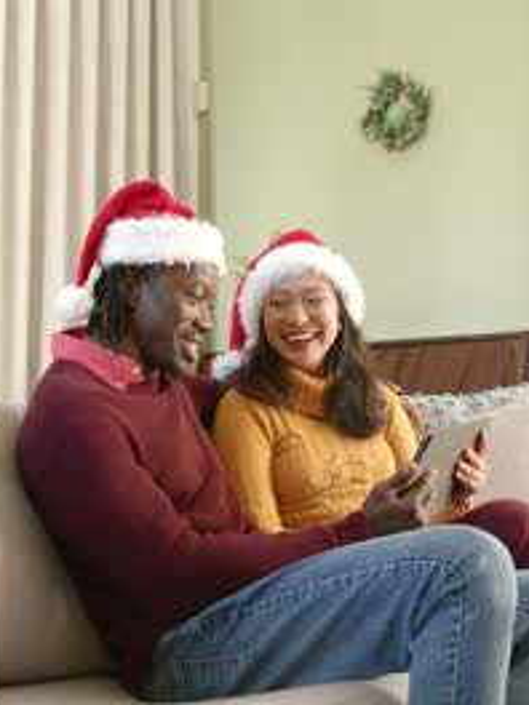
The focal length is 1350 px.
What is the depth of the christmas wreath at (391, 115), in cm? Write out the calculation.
Opposite edges: (395, 71), (395, 151)
True size ≈ 28.6 cm
Size in the image = 151 − 71 = 80 px
Distance from the camera = focal length × true size / size in the image = 1350 × 28.6 / 80 = 482.6 cm
